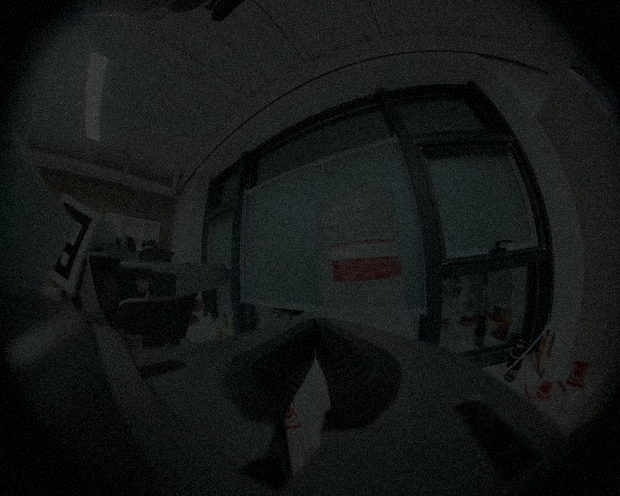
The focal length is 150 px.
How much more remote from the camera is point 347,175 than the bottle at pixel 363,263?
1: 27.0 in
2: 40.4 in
1: 27.0 in

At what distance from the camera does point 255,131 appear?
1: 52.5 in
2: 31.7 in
1: 52.5 in

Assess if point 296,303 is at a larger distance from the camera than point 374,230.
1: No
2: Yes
2: Yes

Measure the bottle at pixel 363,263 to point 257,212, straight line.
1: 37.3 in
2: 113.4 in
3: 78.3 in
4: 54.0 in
4: 54.0 in

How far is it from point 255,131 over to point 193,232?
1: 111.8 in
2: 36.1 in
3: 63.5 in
3: 63.5 in

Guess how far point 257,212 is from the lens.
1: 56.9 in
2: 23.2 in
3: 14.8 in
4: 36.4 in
1: 56.9 in

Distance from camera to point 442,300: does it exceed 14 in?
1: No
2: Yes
2: Yes

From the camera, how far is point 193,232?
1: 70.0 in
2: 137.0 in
1: 70.0 in

